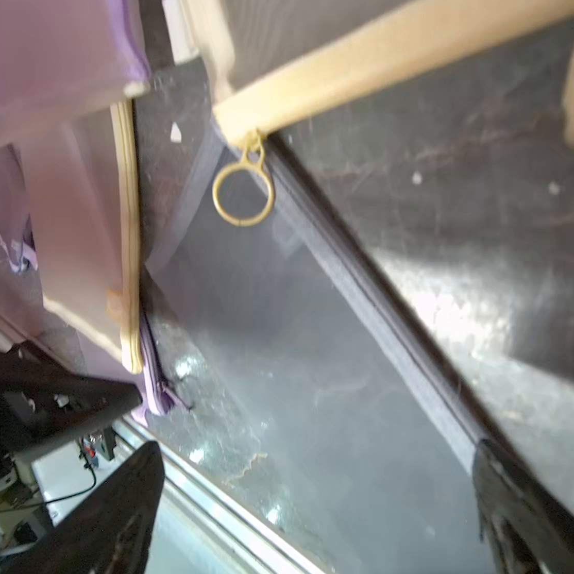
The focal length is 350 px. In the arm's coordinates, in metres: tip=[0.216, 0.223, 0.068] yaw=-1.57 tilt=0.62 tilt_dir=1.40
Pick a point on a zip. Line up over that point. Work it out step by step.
Zip: pixel (387, 313)
Spot straight below the gripper: (399, 357)
Offset right in the picture ≈ -0.006 m
Offset up in the picture ≈ 0.016 m
Picture right, in the arm's axes = (cos(yaw), sin(yaw)) = (cos(-1.57), sin(-1.57)) = (0.001, -1.000)
Picture up, in the arm's axes = (-sin(yaw), cos(yaw)) = (1.000, 0.001)
Move = offset right * picture right + offset up * picture up = -0.006 * (0.001, -1.000) + 0.016 * (1.000, 0.001) = (0.016, 0.006) m
Target = tip + move = (0.216, 0.223) + (0.016, 0.006) = (0.232, 0.229) m
Length of the move = sqrt(0.016^2 + 0.006^2) = 0.017 m
Lined up to begin with (within 0.02 m)? 0.017 < 0.02, so yes
